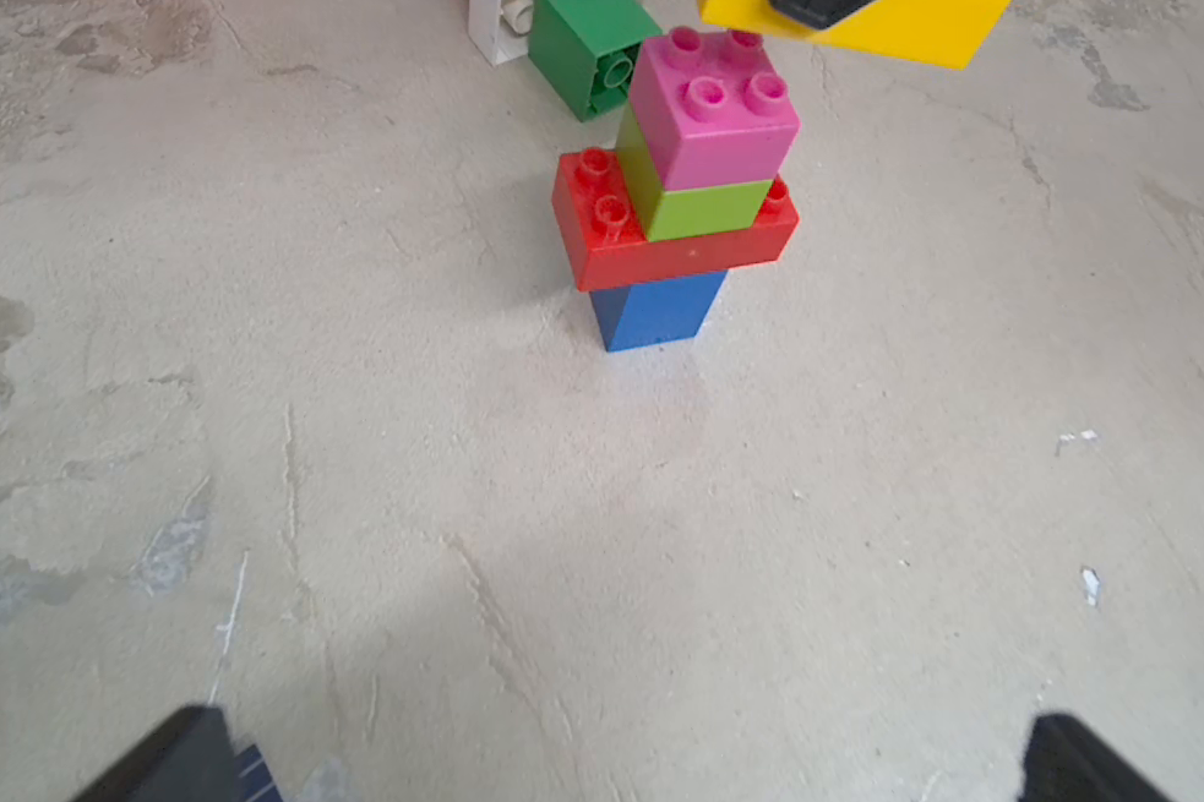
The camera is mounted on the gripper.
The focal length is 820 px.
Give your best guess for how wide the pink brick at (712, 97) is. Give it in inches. 1.3 inches
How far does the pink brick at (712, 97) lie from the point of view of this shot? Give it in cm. 18.4 centimeters
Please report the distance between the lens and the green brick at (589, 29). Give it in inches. 11.4 inches
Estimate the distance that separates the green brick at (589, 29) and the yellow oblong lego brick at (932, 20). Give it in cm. 14.6 centimeters
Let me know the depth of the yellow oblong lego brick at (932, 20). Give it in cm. 17.1 centimeters
